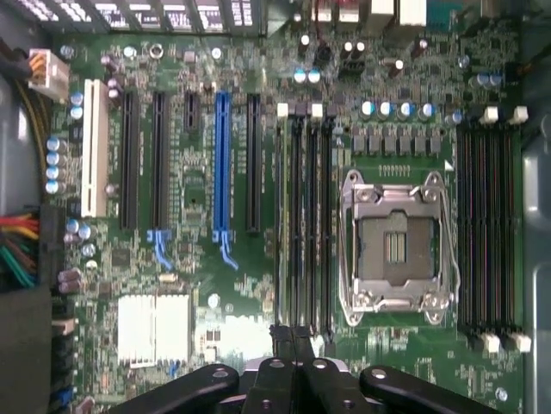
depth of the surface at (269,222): 228 mm
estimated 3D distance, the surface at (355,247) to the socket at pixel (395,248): 27 mm
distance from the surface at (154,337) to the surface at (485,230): 232 mm
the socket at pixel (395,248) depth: 228 mm
